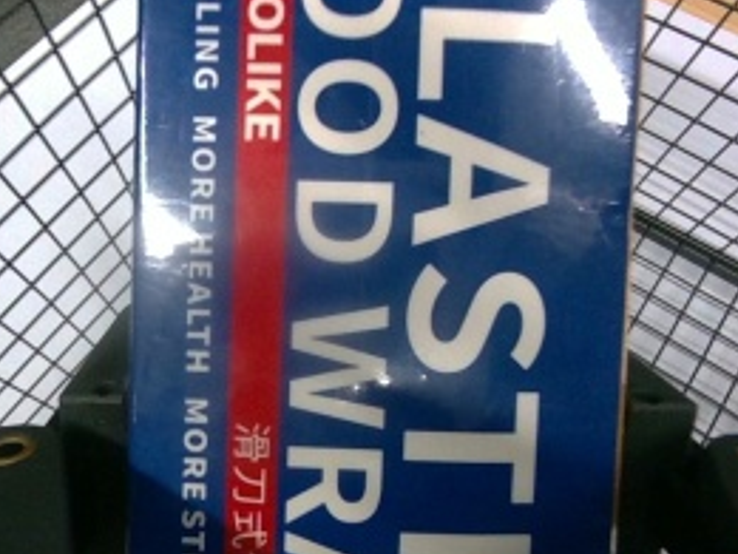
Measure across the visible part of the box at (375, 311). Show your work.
Real size ≈ 4.6 cm
Opposite edges: (134, 306), (622, 317)
Apparent size = √((622 - 134)² + (317 - 306)²) = 488 px
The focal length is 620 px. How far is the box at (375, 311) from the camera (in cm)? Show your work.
Distance = focal length · real size / apparent size = 620 · 4.6 / 488 = 5.8 cm
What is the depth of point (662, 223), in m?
0.24
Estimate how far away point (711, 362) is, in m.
0.22
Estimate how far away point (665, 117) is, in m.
0.26
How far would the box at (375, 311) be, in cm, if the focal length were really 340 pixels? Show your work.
Distance = focal length · real size / apparent size = 340 · 4.6 / 488 = 3.2 cm
